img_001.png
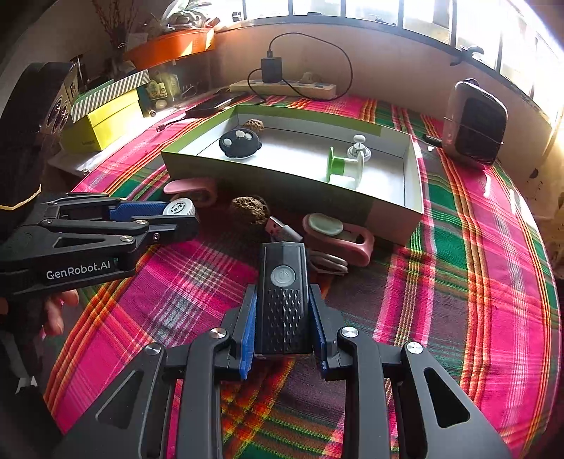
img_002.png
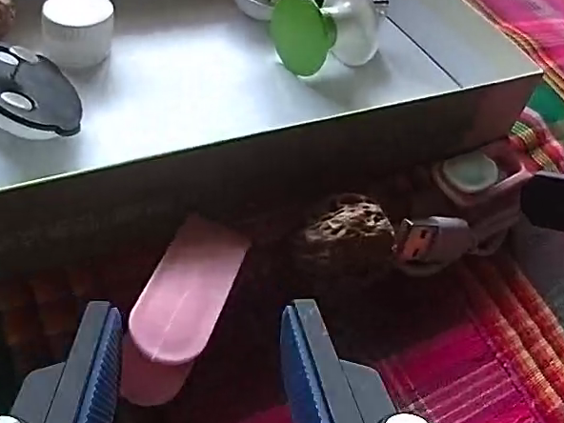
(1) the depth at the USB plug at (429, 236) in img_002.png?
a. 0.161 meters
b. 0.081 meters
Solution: a
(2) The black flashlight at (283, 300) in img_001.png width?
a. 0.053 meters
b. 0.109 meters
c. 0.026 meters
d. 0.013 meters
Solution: c
